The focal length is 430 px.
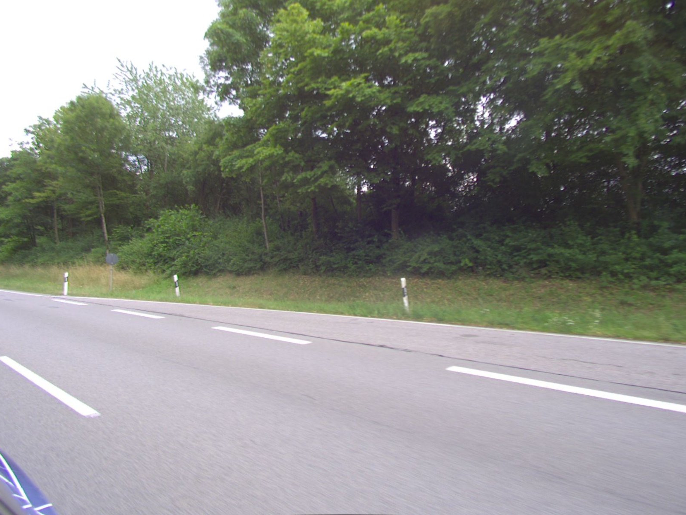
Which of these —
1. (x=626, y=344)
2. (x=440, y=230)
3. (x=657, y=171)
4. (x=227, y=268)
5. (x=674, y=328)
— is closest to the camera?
(x=626, y=344)

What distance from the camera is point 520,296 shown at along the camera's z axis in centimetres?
1326

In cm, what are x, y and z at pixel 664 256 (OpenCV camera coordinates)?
(907, -3, 1195)

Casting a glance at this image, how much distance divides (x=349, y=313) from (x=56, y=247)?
1440 inches

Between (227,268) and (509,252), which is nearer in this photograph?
(509,252)

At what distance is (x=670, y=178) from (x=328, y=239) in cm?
1414

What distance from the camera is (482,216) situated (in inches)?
688

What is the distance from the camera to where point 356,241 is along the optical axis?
19802mm

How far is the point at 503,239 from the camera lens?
15440mm

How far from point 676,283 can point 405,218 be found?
1164 centimetres

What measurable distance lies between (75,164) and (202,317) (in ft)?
100

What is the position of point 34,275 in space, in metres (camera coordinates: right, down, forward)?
(-26.70, 1.55, 37.29)

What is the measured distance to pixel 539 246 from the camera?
1402 centimetres

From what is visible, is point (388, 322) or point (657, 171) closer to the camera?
point (388, 322)

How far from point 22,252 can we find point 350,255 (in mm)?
42450

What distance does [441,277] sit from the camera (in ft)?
52.5

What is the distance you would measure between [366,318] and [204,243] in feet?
50.9

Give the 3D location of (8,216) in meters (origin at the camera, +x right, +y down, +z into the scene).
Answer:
(-30.16, -3.54, 38.96)

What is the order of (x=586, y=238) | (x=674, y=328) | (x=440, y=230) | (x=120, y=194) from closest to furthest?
1. (x=674, y=328)
2. (x=586, y=238)
3. (x=440, y=230)
4. (x=120, y=194)

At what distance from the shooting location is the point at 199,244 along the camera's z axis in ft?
79.5

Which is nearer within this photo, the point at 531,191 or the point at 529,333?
the point at 529,333

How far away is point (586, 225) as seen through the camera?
14575 mm

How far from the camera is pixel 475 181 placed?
1874 cm
